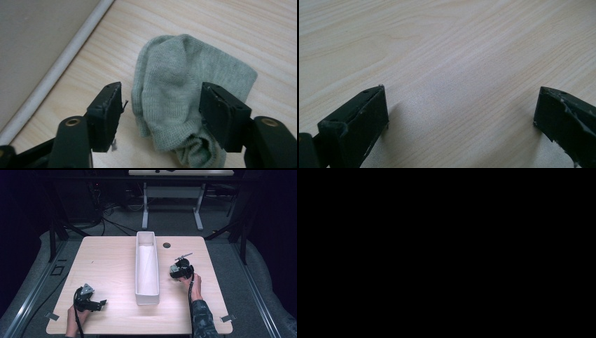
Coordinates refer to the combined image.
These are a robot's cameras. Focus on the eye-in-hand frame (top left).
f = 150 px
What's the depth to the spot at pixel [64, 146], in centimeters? 5.0 centimeters, roughly.
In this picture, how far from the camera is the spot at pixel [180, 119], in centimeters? 8.2 centimeters from the camera.
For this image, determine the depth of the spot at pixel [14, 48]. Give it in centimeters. Around 9.5 centimeters.
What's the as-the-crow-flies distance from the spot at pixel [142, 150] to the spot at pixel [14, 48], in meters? I get 0.111 meters.
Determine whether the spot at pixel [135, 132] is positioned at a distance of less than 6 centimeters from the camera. No
